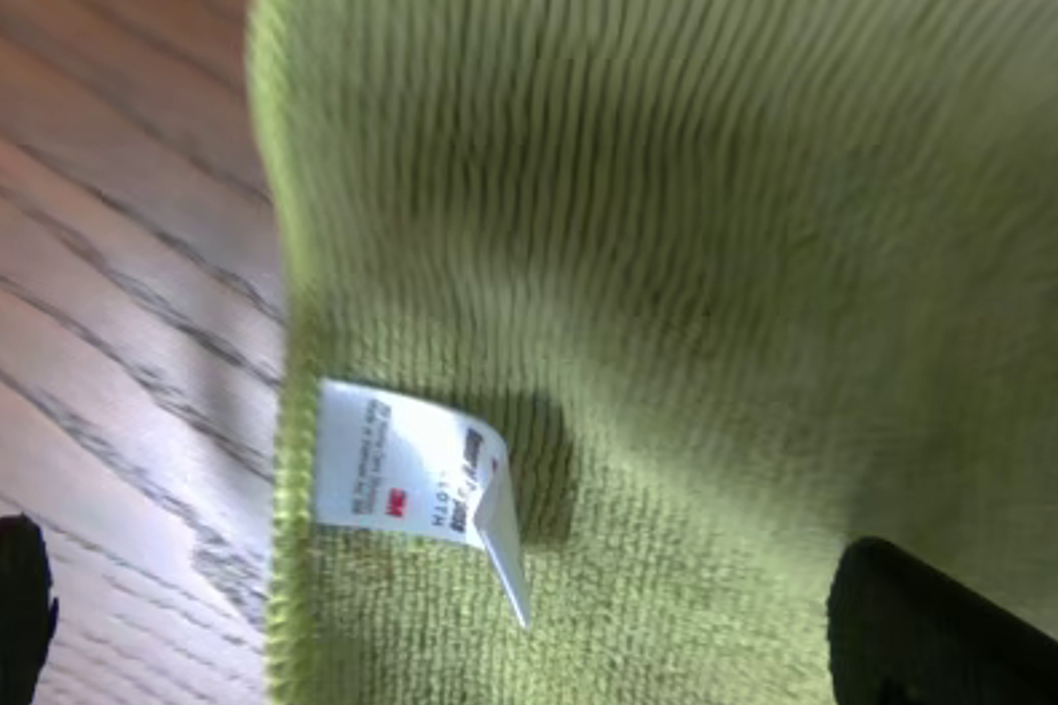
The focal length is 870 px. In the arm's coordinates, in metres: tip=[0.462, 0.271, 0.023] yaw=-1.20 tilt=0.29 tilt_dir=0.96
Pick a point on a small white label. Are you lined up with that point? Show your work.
Small white label: pixel (411, 459)
Going straight down, the gripper lands at: (466, 502)
Error right in the image ≈ -0.008 m
Error up in the image ≈ 0.005 m
Image right, in the arm's axes = (cos(yaw), sin(yaw)) = (cos(-1.20), sin(-1.20)) = (0.362, -0.932)
Image up, in the arm's axes = (-sin(yaw), cos(yaw)) = (0.932, 0.362)
Move = error right × image right + error up × image up = -0.008 × (0.362, -0.932) + 0.005 × (0.932, 0.362) = (0.002, 0.009) m
New position = tip + move = (0.462, 0.271) + (0.002, 0.009) = (0.464, 0.280) m
Length of the move = √(0.002² + 0.009²) = 0.009 m
Lined up (within 0.02 m)? 0.009 < 0.02, so yes
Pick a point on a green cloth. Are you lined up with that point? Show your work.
Green cloth: pixel (780, 95)
Going straight down, the gripper lands at: (466, 502)
Error right in the image ≈ 0.037 m
Error up in the image ≈ 0.054 m
Image right, in the arm's axes = (cos(yaw), sin(yaw)) = (cos(-1.20), sin(-1.20)) = (0.362, -0.932)
Image up, in the arm's axes = (-sin(yaw), cos(yaw)) = (0.932, 0.362)
Move = error right × image right + error up × image up = 0.037 × (0.362, -0.932) + 0.054 × (0.932, 0.362) = (0.064, -0.015) m
New position = tip + move = (0.462, 0.271) + (0.064, -0.015) = (0.526, 0.256) m
Length of the move = √(0.064² + (-0.015)²) = 0.066 m
Lined up (within 0.02 m)? 0.066 ≥ 0.02, so no
